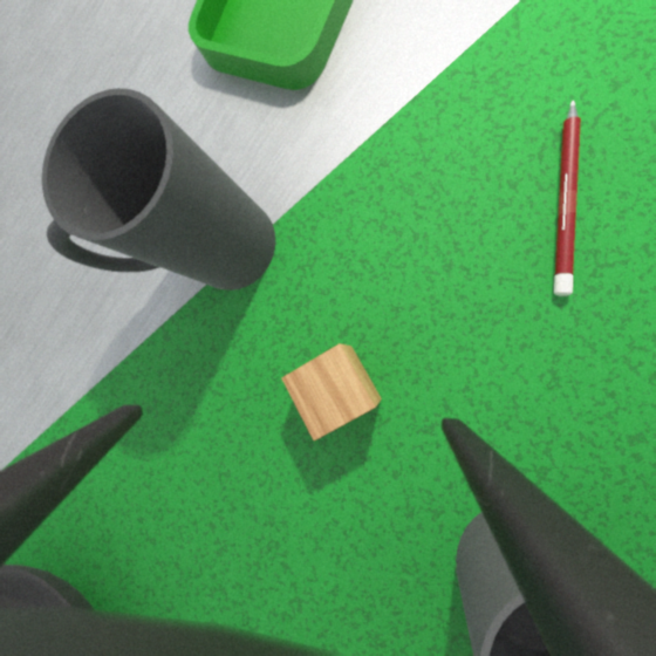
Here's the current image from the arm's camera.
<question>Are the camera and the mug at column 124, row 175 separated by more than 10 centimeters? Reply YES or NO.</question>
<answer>YES</answer>
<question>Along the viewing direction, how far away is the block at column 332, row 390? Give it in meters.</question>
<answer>0.200 meters</answer>
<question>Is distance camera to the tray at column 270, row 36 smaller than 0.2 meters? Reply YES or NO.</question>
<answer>NO</answer>
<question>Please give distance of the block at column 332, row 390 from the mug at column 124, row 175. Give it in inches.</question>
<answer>6.6 inches</answer>
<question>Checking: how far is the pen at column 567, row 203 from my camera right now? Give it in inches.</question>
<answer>8.2 inches</answer>
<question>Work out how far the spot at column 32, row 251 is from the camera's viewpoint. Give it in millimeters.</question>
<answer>311 millimeters</answer>
